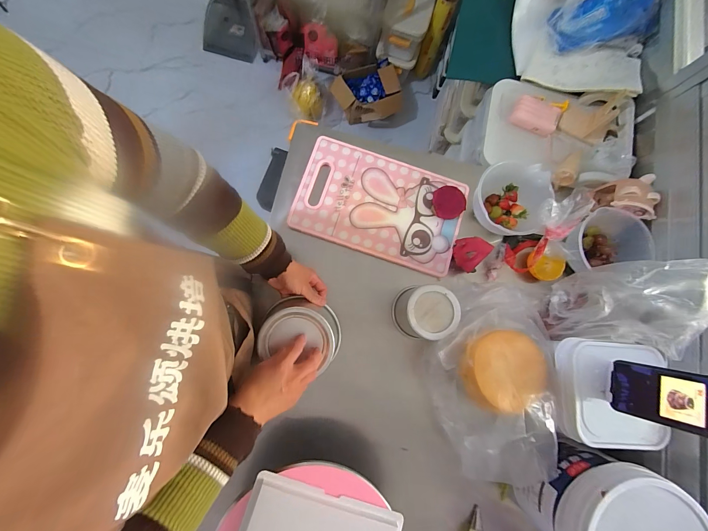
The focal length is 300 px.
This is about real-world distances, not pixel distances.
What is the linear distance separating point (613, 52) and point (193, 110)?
1.564 meters

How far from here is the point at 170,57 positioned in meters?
1.488

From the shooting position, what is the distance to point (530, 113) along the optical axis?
714 mm

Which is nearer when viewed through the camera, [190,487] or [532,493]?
[190,487]

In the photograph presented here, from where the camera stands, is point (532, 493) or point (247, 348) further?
point (532, 493)

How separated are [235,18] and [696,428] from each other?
2008 millimetres

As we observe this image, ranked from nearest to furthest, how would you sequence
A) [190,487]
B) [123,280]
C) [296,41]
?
[123,280] < [190,487] < [296,41]

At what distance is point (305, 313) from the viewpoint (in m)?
0.532

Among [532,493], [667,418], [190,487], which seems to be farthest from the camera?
[532,493]

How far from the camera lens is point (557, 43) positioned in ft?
2.467

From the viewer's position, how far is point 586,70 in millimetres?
725

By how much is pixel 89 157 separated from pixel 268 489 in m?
0.475

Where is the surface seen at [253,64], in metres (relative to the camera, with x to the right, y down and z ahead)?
(-0.494, -0.989, 1.470)

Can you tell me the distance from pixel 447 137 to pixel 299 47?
0.842 metres

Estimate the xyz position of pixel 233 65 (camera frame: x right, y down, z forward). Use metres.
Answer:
(-0.598, -0.992, 1.476)

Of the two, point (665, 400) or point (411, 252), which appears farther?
point (411, 252)

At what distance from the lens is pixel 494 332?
0.519 m

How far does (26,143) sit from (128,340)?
150 mm

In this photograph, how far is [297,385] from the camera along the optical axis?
46.2 centimetres

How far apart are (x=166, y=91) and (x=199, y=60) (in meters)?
0.225

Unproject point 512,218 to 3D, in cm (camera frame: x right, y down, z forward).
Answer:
(34.3, -10.3, 64.5)

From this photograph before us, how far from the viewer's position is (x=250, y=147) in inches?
53.18

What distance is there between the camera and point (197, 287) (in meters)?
0.296
